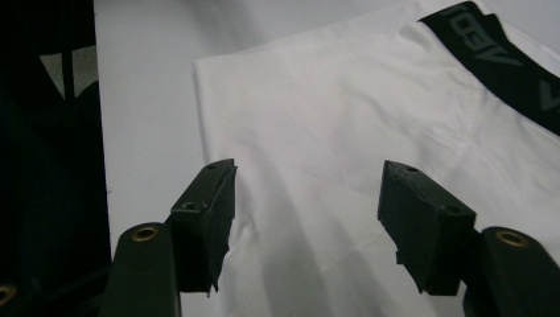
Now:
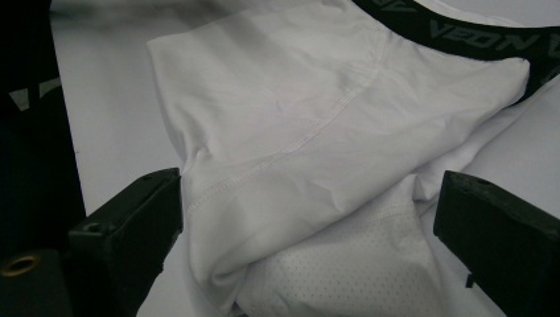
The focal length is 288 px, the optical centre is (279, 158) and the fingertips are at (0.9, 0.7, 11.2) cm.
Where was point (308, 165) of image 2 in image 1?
[376, 278]
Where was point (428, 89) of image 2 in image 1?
[535, 188]
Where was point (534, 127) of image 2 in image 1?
out of view
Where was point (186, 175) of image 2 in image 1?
[229, 262]
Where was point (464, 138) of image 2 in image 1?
out of view
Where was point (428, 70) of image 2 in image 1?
[535, 158]
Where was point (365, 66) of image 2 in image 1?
[450, 136]
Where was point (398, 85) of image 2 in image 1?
[493, 173]
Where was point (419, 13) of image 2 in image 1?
[525, 69]
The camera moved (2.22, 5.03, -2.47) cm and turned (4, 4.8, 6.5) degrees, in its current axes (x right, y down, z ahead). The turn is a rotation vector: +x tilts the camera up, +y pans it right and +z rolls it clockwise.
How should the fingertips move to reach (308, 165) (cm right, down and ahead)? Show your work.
Same point in image 1: (376, 278)
Lens distortion: small
Without the rotation = (376, 278) rotated by (-4, -4.8, -6.5) degrees = (366, 288)
Disparity in y = 288 − 165 = 123 px
Pixels from centre = 288 − 158 = 130 px
Depth = (focal length × move down − pixels from centre × move ahead) / disparity = (288 × 5.03 − 130 × (-2.47)) / 123 = (1448.64 − (-321.1)) / 123 = 1769.74 / 123 = 14.4 cm
Right of the camera = (x − centre x) × depth / focal length = (308 − 279) × 14.4 / 288 = 1.5 cm
Down from the camera = (y − centre y) × depth / focal length = (165 − 158) × 14.4 / 288 = 0.3 cm
Offset = (right, down, depth) − fingertips = (1.5, 0.3, 14.4) − (0.9, 0.7, 11.2) = (0.6, -0.4, 3.2) cm
If I closed now, would that point be between the fingertips? no
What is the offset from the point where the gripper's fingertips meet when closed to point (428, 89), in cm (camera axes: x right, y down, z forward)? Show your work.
Same point in image 1: (535, 188)
Lens distortion: small
Without the rotation = (535, 188) rotated by (-4, -4.8, -6.5) degrees = (499, 180)
Disparity in y = 180 − 89 = 91 px
Pixels from centre = 180 − 158 = 22 px
Depth = (focal length × move down − pixels from centre × move ahead) / disparity = (288 × 5.03 − 22 × (-2.47)) / 91 = (1448.64 − (-54.34)) / 91 = 1502.98 / 91 = 16.5 cm
Right of the camera = (x − centre x) × depth / focal length = (428 − 279) × 16.5 / 288 = 8.5 cm
Down from the camera = (y − centre y) × depth / focal length = (89 − 158) × 16.5 / 288 = -4.0 cm
Offset = (right, down, depth) − fingertips = (8.5, -4.0, 16.5) − (0.9, 0.7, 11.2) = (7.6, -4.7, 5.3) cm
If I closed now, would that point be between the fingertips? no
